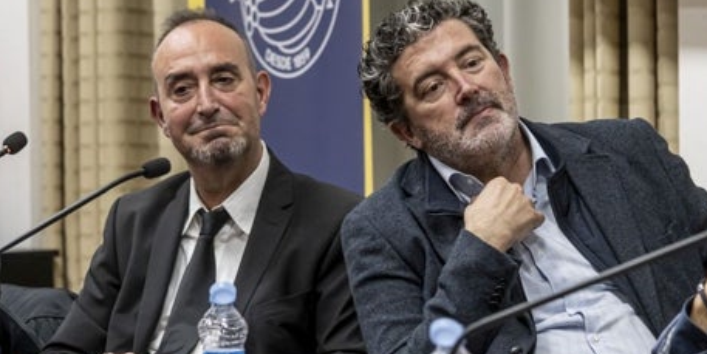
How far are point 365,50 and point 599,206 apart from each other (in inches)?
21.7

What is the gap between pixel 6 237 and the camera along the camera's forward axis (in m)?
6.89

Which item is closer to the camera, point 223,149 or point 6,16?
point 223,149

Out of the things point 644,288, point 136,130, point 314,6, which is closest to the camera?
point 644,288

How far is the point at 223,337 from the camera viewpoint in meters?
3.27

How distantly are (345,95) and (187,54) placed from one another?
1.03 metres

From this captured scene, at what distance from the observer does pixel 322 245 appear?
155 inches

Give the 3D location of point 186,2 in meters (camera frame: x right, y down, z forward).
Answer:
(-0.53, -0.55, 6.33)

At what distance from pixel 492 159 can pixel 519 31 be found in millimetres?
2065

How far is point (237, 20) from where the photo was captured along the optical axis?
18.0 ft

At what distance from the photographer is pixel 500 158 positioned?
3.61 metres

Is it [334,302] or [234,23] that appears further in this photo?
[234,23]

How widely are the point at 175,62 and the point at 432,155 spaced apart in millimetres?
753

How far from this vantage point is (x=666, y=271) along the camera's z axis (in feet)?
11.7

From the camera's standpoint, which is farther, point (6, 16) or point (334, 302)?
point (6, 16)

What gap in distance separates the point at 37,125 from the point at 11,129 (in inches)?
6.0

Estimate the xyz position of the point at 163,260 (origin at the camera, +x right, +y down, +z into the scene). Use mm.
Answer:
(-383, 169, 4070)

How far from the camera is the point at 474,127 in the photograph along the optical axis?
359cm

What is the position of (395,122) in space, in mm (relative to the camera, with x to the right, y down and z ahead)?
(79, -102, 3762)

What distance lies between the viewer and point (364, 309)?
3516 millimetres

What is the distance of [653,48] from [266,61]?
1.19 meters

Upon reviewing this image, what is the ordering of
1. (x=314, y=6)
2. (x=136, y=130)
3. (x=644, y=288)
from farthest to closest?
(x=136, y=130), (x=314, y=6), (x=644, y=288)

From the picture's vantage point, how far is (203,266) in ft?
13.2
